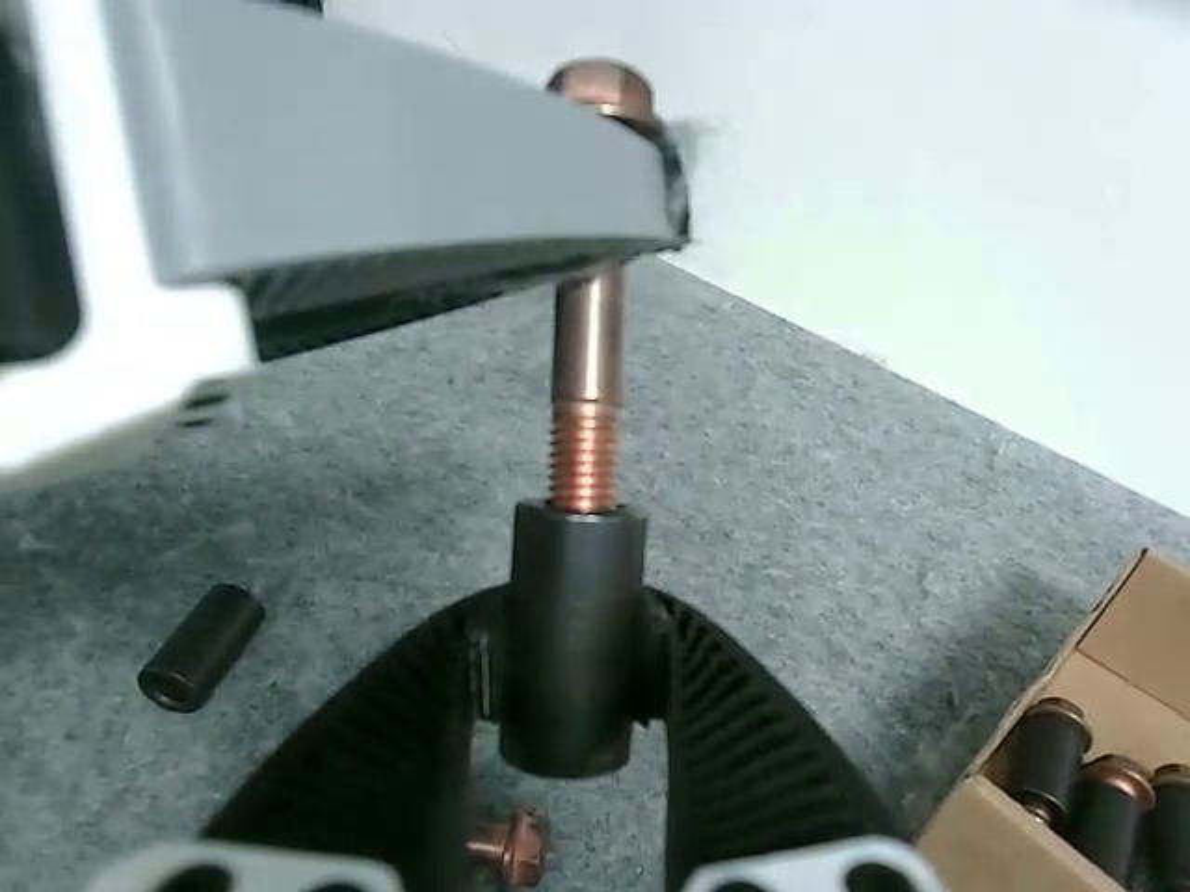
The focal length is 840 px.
<question>Jaw opening for the loose sleeve near [201, 647] (cm)? Reply in plain English.</question>
<answer>About 1.9 cm across.</answer>
<question>Distance of the loose bolt near [508, 844] from the lens (cm)? Reply in plain English.</question>
<answer>Depth: 20.1 cm.</answer>
<question>Depth estimate for the loose sleeve near [201, 647], please. (Unit: cm) Reply in plain English.</question>
<answer>Its depth is about 22.8 cm.</answer>
